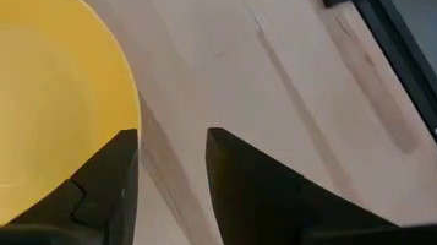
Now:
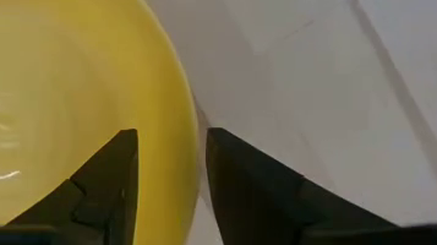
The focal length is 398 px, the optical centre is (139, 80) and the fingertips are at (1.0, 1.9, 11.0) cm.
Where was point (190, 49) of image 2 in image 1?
[144, 67]
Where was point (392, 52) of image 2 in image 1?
[289, 72]
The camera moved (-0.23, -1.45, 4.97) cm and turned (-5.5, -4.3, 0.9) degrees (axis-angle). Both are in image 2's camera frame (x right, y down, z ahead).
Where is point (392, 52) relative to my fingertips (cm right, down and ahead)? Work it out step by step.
Same point in image 1: (289, 72)
Lens distortion: small
With the camera's turn undone = (289, 72) rotated by (5.5, 4.3, -0.9) degrees = (325, 30)
Shift in x = 325 - 392 = -67 px
Pixels from centre = 325 - 139 = 186 px
Depth = (focal length * move right - pixels from centre * move ahead) / shift = (398 * (-0.23) - 186 * 4.97) / (-67) = (-91.54 - 924.42) / (-67) = -1015.96 / (-67) = 15.2 cm
Right of the camera = (x - centre x) * depth / focal length = (392 - 139) * 15.2 / 398 = 9.7 cm
Down from the camera = (y - centre y) * depth / focal length = (52 - 80) * 15.2 / 398 = -1.1 cm
Offset = (right, down, depth) - fingertips = (9.7, -1.1, 15.2) - (1.0, 1.9, 11.0) = (8.7, -3.0, 4.2) cm
Would closing now pinch that exact spot? no
